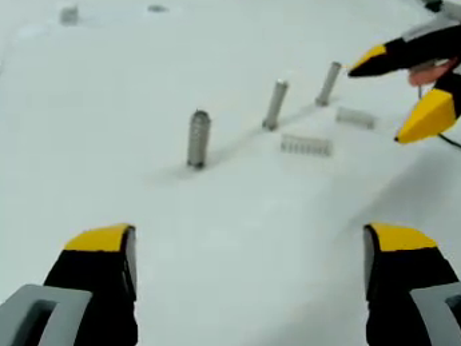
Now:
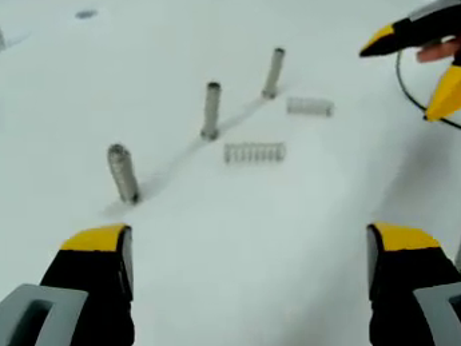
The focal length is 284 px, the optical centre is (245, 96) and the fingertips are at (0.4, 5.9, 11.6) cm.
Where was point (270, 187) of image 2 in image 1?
[317, 178]
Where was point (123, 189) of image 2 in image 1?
[193, 153]
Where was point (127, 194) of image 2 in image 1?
[195, 159]
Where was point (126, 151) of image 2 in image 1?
[209, 118]
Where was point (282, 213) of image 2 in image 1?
[326, 198]
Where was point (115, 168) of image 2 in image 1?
[195, 129]
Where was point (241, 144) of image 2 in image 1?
[296, 137]
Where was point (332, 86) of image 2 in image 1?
[375, 104]
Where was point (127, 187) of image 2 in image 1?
[198, 152]
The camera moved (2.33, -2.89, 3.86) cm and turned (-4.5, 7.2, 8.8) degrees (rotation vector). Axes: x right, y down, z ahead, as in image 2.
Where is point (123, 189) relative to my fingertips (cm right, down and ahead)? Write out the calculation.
In image 1: (193, 153)
Lens distortion: too large to triangulate
Estimated depth ≈ 18.0 cm
Right of the camera ≈ -8.6 cm
Down from the camera ≈ 6.6 cm
From the fingertips = (right, down, depth) − fingertips = (-8.6, 6.6, 18.0) − (0.4, 5.9, 11.6) = (-9.0, 0.7, 6.4) cm
Between the fingers? no
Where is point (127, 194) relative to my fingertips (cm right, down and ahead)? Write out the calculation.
In image 1: (195, 159)
Lens distortion: too large to triangulate
Estimated depth ≈ 18.5 cm
Right of the camera ≈ -8.5 cm
Down from the camera ≈ 7.1 cm
From the fingertips = (right, down, depth) − fingertips = (-8.5, 7.1, 18.5) − (0.4, 5.9, 11.6) = (-8.9, 1.2, 6.9) cm
Between the fingers? no
